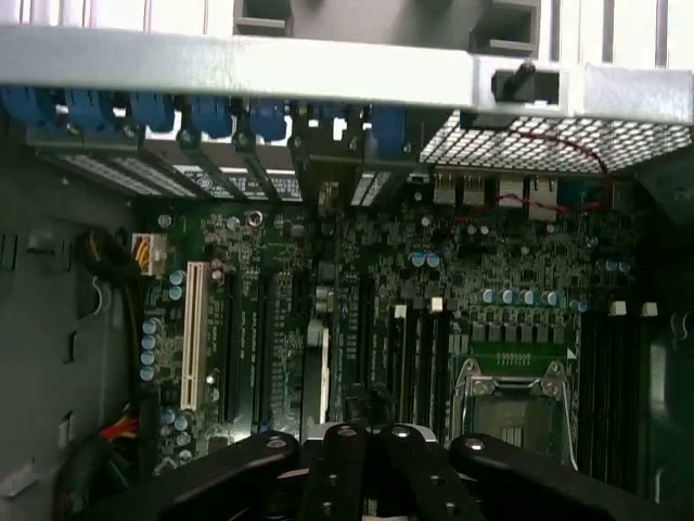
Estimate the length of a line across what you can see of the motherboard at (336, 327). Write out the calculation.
Physical span ≈ 27.0 cm
Edges: (143, 331), (580, 322)
Span in pixels = √((580 - 143)² + (331 - 322)²) = 437 px
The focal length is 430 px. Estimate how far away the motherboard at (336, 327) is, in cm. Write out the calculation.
Distance = focal length × physical span / span in pixels = 430 × 27.0 / 437 = 26.6 cm
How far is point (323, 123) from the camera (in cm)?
15.5
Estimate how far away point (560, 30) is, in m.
0.300
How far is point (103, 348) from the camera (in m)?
0.228
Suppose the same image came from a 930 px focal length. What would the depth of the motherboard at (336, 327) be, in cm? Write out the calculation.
Distance = focal length × physical span / span in pixels = 930 × 27.0 / 437 = 57.5 cm
